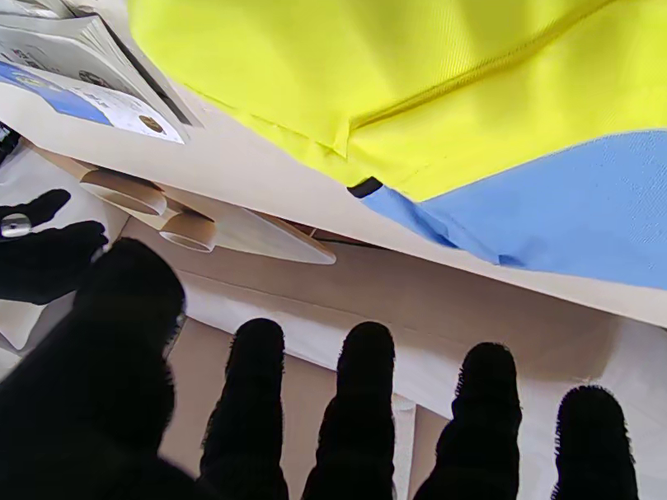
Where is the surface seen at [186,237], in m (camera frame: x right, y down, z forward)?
(-0.244, -0.020, 0.766)

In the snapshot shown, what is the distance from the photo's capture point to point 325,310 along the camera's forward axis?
612 millimetres

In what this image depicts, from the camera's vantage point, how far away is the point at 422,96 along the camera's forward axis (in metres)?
0.212

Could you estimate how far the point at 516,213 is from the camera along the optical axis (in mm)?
262

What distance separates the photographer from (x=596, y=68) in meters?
0.158

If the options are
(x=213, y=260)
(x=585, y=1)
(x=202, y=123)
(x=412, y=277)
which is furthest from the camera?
(x=213, y=260)

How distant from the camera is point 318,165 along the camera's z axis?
28.8cm

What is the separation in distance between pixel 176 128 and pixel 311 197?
15.4cm

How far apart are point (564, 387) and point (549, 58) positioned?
421 mm

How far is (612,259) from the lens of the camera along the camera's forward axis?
246 millimetres

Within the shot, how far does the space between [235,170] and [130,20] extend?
0.359 metres

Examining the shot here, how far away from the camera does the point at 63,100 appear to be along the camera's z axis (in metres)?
0.542

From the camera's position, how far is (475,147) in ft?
0.709

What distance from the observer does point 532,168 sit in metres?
0.223

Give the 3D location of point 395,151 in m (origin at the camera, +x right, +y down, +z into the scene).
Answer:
(0.033, -0.052, 0.237)

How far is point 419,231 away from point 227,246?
485mm

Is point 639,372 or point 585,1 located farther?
point 639,372

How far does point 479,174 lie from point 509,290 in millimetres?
336

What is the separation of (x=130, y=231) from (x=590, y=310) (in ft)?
2.488

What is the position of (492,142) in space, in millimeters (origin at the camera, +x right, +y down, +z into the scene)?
(75, -51, 210)

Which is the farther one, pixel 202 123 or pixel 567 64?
pixel 202 123

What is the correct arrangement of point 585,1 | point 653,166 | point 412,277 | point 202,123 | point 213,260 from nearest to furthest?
point 585,1, point 653,166, point 202,123, point 412,277, point 213,260

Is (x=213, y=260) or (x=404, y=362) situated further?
(x=213, y=260)
